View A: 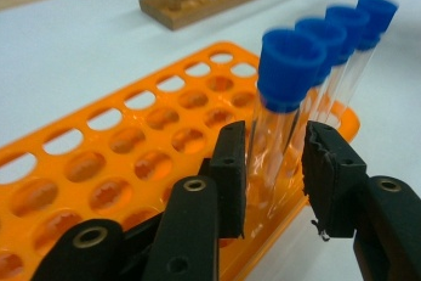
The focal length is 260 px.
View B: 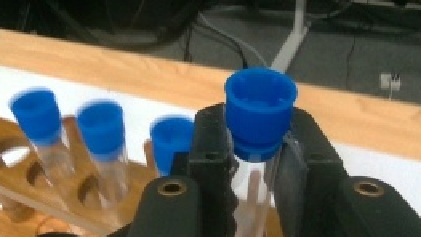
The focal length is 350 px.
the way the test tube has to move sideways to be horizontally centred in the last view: right.
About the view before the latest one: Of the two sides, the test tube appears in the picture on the right.
